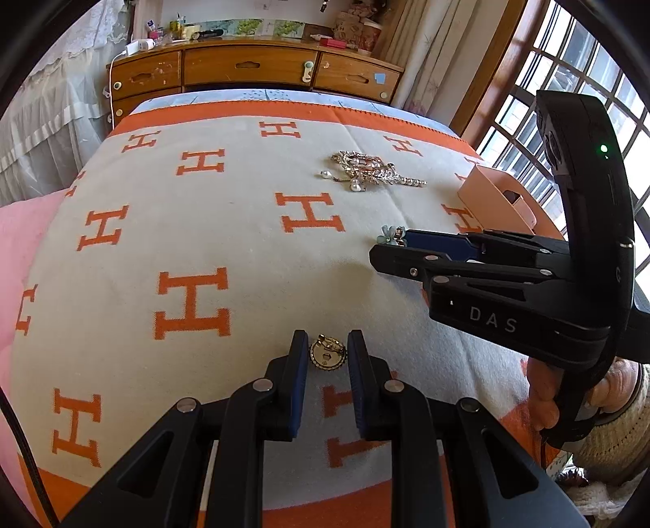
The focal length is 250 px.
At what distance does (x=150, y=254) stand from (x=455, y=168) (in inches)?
15.52

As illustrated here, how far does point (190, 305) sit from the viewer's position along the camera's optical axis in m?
0.129

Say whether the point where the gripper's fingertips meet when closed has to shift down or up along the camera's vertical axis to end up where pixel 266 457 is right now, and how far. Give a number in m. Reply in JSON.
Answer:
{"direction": "down", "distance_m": 0.053}

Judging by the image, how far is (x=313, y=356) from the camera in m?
0.128

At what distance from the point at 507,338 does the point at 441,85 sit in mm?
1092

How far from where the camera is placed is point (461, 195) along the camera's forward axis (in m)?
0.263

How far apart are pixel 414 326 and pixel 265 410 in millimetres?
114

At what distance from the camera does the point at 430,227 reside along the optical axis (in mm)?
214

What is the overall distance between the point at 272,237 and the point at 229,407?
0.400 ft

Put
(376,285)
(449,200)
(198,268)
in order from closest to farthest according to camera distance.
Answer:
(198,268), (376,285), (449,200)

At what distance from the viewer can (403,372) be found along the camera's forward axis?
0.440 ft

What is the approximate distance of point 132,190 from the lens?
164 mm

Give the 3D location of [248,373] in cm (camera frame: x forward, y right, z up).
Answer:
(11.7, -3.8, -5.0)

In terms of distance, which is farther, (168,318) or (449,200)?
(449,200)

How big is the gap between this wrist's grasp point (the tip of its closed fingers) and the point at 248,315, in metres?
0.043

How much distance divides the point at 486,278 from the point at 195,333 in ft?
0.485

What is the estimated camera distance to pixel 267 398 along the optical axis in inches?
2.86

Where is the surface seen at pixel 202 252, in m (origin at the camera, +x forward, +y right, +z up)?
(0.149, -0.078, 0.015)

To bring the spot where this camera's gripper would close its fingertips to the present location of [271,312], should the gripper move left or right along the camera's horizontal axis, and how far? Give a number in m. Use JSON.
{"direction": "left", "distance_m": 0.029}

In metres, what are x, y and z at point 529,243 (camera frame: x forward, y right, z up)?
(0.125, 0.139, 0.022)

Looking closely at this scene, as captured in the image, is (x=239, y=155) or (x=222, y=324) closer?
(x=222, y=324)

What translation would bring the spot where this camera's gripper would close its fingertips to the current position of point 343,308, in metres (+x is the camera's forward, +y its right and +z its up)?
(0.019, 0.013, 0.015)

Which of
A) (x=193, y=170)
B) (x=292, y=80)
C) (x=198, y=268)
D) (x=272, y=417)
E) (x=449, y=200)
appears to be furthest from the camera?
(x=292, y=80)

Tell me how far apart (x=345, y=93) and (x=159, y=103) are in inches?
29.71

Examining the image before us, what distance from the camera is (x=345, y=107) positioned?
14.31 inches

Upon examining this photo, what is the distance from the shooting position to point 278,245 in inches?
6.49

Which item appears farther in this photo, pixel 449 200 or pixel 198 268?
pixel 449 200
